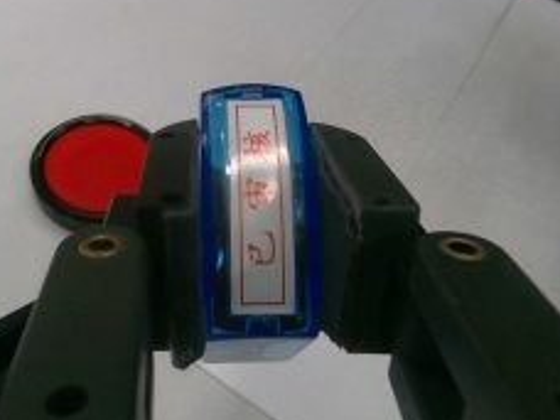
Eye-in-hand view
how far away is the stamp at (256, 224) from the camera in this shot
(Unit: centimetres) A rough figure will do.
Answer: 10 cm
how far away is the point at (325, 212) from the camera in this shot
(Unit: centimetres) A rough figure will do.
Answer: 10 cm
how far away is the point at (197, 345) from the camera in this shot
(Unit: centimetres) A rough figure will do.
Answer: 10 cm
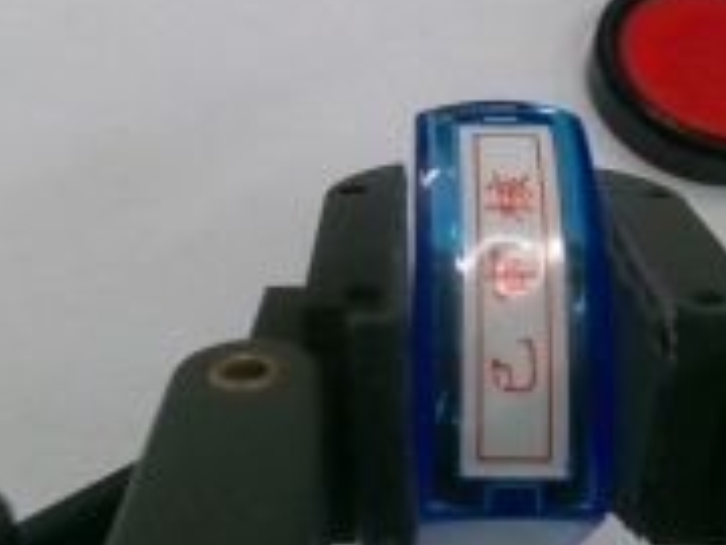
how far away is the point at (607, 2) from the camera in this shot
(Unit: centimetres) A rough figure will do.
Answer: 26 cm
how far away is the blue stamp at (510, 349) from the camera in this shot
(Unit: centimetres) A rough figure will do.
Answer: 10 cm
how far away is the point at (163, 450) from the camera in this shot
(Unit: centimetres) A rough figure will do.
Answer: 7 cm
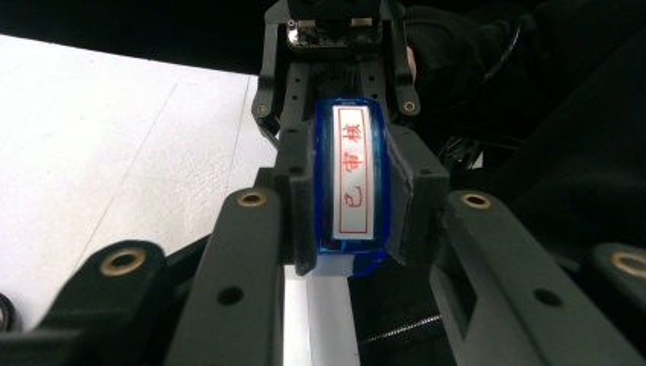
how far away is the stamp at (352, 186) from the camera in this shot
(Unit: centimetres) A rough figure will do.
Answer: 10 cm
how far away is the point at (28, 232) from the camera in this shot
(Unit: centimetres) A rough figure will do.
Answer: 24 cm
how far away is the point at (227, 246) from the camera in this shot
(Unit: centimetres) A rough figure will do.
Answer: 6 cm
